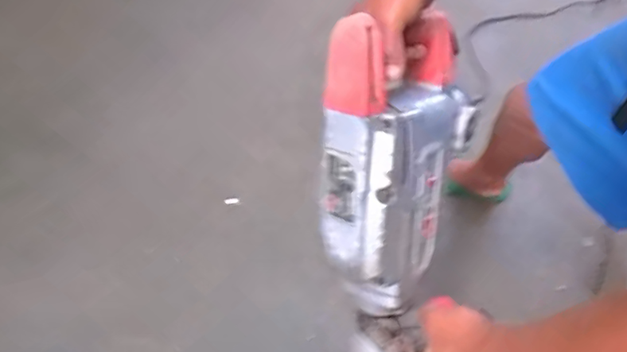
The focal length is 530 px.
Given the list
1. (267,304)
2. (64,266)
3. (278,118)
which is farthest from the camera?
(278,118)

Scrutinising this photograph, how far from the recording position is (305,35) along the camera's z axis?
6.614 feet

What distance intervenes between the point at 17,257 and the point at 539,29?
1.577 m

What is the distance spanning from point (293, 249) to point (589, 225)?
0.665 meters

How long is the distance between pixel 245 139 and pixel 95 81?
0.584 meters

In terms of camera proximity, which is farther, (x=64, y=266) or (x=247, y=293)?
(x=64, y=266)

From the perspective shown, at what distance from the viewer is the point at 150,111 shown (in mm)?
1538

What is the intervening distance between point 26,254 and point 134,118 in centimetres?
43.0

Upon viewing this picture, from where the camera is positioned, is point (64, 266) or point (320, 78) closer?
point (64, 266)

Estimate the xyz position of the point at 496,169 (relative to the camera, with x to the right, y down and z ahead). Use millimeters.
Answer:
(375, -14, 1060)

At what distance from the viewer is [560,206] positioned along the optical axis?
1178 millimetres

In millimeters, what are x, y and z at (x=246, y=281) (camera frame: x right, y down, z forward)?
(-128, 204, 1032)

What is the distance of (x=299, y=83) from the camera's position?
6.578ft

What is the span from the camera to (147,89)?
149.9 centimetres

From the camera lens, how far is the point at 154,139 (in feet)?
5.262

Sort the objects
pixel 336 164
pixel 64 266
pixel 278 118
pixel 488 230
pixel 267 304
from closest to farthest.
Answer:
pixel 336 164 → pixel 267 304 → pixel 488 230 → pixel 64 266 → pixel 278 118

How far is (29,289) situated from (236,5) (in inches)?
39.80

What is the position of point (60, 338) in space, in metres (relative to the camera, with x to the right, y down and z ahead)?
(-0.461, 0.298, 1.004)

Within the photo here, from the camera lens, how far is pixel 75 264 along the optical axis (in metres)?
1.410

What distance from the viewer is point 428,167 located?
2.041ft

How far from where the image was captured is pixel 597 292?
1062 mm

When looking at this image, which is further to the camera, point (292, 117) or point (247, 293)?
point (292, 117)

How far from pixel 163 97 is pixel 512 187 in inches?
38.85
